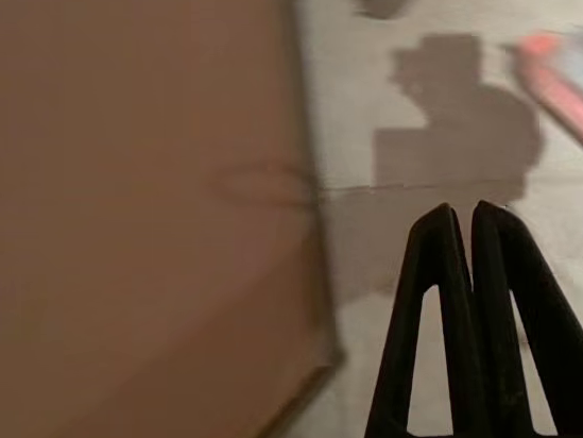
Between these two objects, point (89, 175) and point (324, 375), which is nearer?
point (89, 175)

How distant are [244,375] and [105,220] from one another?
18.7 centimetres

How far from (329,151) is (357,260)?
11.1cm

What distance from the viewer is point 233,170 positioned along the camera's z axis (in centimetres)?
53.8

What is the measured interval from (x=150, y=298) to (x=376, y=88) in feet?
1.066

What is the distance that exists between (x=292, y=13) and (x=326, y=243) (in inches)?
8.43

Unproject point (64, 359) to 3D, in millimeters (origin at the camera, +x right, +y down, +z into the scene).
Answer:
(-118, 74, 383)

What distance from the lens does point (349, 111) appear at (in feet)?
2.224

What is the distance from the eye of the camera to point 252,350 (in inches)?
21.76

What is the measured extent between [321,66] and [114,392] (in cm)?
38.5

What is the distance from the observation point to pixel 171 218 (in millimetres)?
470

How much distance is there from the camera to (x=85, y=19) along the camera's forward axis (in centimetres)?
41.0

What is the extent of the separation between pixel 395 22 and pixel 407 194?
160 mm

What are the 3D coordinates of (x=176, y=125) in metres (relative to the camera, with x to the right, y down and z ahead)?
(-0.075, -0.061, 0.479)

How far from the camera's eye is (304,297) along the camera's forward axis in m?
0.634

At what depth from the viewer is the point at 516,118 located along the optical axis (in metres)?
0.615

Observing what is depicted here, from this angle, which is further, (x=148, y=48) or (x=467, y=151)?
(x=467, y=151)

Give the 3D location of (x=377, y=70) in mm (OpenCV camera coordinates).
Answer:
(81, -141, 662)

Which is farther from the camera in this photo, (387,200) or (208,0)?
(387,200)

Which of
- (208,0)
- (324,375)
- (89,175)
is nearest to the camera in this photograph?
(89,175)

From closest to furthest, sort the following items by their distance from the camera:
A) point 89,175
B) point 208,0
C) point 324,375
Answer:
point 89,175
point 208,0
point 324,375

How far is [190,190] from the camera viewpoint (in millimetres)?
491

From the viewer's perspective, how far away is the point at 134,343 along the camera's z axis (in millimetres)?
432
